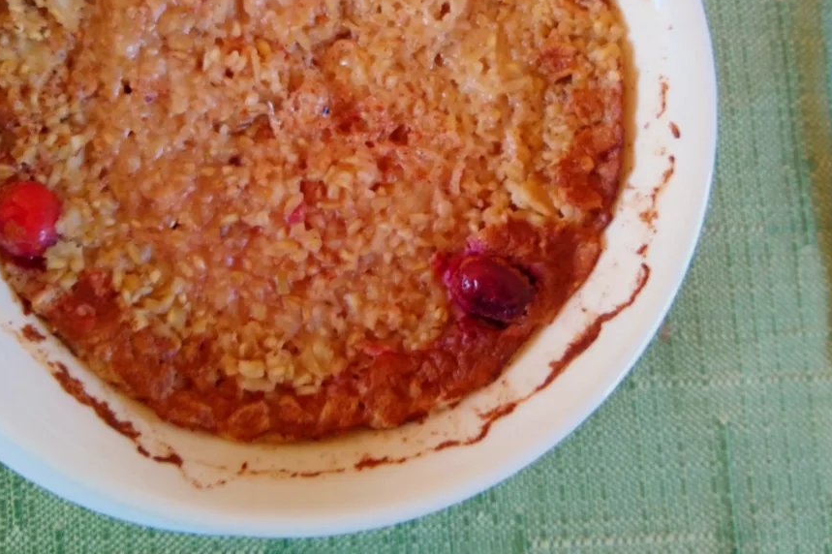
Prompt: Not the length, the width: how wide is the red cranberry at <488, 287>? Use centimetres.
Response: 1.2 cm.

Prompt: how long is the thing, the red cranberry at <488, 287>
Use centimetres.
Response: 1.9 cm.

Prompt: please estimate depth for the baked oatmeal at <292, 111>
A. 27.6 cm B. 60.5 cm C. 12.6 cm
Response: A

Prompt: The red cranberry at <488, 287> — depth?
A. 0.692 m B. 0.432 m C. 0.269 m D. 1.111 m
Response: C

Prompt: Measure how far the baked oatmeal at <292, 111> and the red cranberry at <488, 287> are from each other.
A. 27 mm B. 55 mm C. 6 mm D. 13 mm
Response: B

